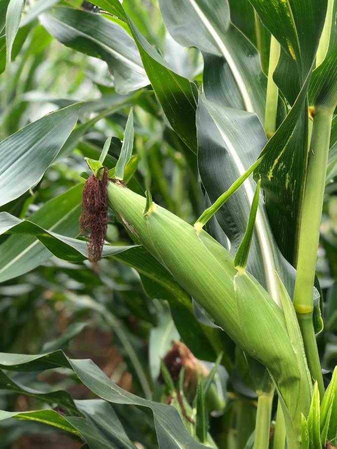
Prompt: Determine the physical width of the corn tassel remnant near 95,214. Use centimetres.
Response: That'd be about 2.4 centimetres.

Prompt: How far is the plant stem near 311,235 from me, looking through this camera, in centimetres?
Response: About 68.9 centimetres from the camera.

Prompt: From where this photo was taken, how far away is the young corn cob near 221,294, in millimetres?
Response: It's 650 millimetres away.

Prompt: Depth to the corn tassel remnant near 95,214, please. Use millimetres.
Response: Approximately 695 millimetres.

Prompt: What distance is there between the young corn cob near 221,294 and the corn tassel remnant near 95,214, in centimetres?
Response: Around 14.3 centimetres.

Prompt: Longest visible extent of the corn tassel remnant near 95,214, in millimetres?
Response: Around 89 millimetres long.

